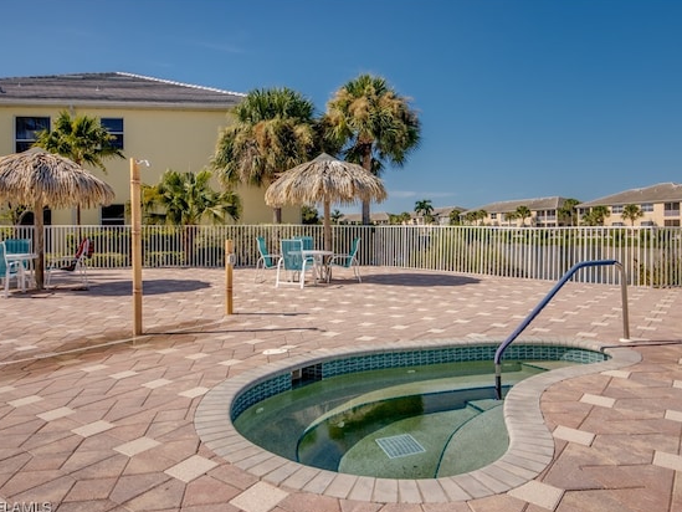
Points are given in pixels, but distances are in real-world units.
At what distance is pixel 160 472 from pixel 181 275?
38.7ft

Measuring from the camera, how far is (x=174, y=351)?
5.11m

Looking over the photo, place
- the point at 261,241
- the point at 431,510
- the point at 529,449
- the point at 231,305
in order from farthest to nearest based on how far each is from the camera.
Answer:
the point at 261,241, the point at 231,305, the point at 529,449, the point at 431,510

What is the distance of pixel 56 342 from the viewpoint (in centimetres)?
560

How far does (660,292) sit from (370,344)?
7771mm

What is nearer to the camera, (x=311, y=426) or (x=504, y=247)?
(x=311, y=426)

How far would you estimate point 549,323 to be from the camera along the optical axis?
644 cm

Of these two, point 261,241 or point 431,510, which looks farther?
point 261,241

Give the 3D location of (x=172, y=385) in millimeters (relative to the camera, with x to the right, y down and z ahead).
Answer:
(-1395, 1076, 3913)

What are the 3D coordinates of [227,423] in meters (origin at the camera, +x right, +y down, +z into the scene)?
(-0.74, 1.10, 3.09)

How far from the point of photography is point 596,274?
37.6ft

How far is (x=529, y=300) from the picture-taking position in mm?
8608

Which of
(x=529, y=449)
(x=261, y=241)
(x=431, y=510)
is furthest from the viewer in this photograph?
(x=261, y=241)

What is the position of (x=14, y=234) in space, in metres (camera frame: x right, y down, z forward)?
(-10.80, -0.72, 15.94)

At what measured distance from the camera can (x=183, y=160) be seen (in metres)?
19.9

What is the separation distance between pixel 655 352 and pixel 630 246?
709 cm

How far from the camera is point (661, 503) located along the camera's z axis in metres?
2.04

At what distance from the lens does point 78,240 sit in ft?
52.9

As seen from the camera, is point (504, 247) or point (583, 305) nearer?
point (583, 305)

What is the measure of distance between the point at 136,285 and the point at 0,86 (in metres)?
20.7

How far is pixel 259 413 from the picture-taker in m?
3.79

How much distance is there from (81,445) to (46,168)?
8.70 m

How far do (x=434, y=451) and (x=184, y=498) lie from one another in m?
1.68
